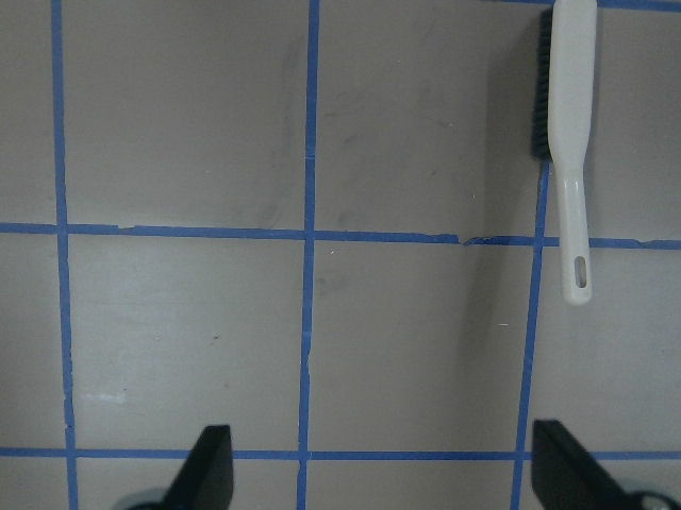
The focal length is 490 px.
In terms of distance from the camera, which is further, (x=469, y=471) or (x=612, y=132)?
(x=469, y=471)

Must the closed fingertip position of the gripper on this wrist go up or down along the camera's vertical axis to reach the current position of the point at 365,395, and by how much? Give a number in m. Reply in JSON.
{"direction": "down", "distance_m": 0.094}

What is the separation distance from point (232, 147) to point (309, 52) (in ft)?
0.387

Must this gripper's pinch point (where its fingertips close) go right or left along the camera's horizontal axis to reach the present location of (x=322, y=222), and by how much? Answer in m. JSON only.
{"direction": "left", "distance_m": 0.035}

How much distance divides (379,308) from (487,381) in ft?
0.474

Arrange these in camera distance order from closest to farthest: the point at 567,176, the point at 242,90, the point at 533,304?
the point at 567,176 → the point at 242,90 → the point at 533,304

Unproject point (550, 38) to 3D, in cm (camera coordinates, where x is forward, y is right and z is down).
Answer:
(48.6, 20.2, -21.1)

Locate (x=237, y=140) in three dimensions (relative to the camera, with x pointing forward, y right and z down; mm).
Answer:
(482, -107, -109)

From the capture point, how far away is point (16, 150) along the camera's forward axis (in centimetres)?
47.1

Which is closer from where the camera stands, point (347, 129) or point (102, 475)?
point (347, 129)

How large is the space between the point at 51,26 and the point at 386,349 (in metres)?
0.452

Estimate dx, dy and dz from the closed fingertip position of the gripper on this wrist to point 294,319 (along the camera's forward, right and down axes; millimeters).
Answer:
(350, -65, 10)

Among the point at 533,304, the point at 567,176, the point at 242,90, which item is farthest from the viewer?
the point at 533,304

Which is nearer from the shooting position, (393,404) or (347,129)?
(347,129)

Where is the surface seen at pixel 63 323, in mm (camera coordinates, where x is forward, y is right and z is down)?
(497, -287, 73)

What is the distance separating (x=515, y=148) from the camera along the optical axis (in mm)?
498

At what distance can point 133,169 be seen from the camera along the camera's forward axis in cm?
48.0

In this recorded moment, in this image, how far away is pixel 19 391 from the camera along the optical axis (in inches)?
19.83

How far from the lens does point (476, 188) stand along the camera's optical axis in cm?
50.1

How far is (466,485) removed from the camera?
54.6 cm

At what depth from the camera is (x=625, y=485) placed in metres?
0.556

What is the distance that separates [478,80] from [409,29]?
8.4 centimetres

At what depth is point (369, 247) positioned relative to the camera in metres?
0.504

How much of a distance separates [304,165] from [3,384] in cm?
38.2

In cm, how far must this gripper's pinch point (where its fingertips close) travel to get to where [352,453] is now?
40.6

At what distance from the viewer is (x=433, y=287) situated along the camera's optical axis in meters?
0.513

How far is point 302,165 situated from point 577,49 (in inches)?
10.73
